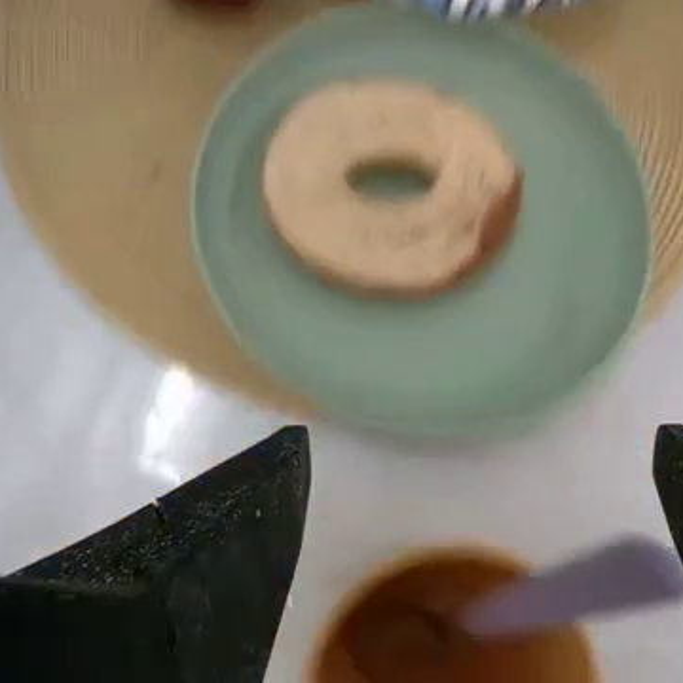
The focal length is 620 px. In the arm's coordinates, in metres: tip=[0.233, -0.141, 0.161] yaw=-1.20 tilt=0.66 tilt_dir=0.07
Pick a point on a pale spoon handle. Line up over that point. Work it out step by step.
Pale spoon handle: at (577, 581)
Going straight down, the gripper lands at: (366, 494)
Error right in the image ≈ 0.035 m
Error up in the image ≈ -0.025 m
Image right, in the arm's axes = (cos(yaw), sin(yaw)) = (cos(-1.20), sin(-1.20)) = (0.362, -0.932)
Image up, in the arm's axes = (-sin(yaw), cos(yaw)) = (0.932, 0.362)
Move = error right × image right + error up × image up = 0.035 × (0.362, -0.932) + (-0.025) × (0.932, 0.362) = (-0.011, -0.042) m
Goal = tip + move = (0.233, -0.141) + (-0.011, -0.042) = (0.222, -0.183) m
Length of the move = √((-0.011)² + (-0.042)²) = 0.043 m
Already lined up (within 0.02 m)? 0.043 ≥ 0.02, so no
